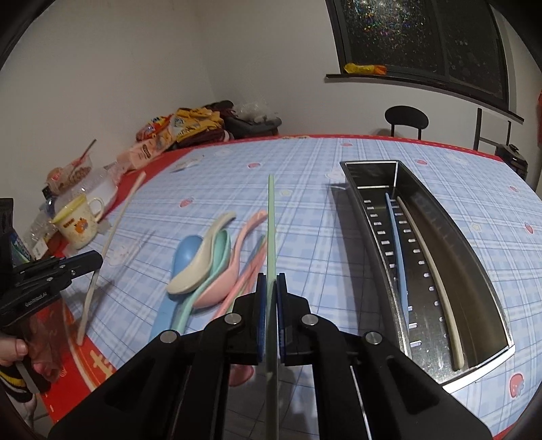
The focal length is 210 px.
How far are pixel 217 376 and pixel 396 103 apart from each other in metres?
1.385

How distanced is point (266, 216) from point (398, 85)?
48.82 inches

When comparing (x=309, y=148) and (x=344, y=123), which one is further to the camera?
(x=344, y=123)

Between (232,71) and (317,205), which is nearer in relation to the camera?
(317,205)

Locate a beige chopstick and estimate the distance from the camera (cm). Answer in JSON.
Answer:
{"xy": [430, 264], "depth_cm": 15.6}

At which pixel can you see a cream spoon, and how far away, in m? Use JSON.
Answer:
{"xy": [200, 264], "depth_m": 0.192}

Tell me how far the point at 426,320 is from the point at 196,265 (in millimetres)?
214

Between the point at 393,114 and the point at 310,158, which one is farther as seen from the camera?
the point at 393,114

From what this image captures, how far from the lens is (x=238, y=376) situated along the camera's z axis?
121 mm

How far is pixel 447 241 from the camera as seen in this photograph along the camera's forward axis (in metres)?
0.148

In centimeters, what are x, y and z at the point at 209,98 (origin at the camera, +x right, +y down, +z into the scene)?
(-40.6, -85.0, 117.2)

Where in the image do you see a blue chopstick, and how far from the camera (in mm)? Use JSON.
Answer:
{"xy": [398, 243], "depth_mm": 186}

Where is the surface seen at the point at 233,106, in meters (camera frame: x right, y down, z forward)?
(-0.242, -0.790, 1.208)

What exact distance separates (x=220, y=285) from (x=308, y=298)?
0.243ft

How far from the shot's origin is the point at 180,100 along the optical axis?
0.951 metres

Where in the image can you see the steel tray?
[474, 257]

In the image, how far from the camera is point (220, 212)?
300 mm

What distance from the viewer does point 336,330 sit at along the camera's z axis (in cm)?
7.1

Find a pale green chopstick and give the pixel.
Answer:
[271,220]

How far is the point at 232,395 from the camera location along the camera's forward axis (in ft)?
0.359

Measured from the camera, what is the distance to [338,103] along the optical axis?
1.044 meters

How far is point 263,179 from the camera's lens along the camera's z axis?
36.4cm
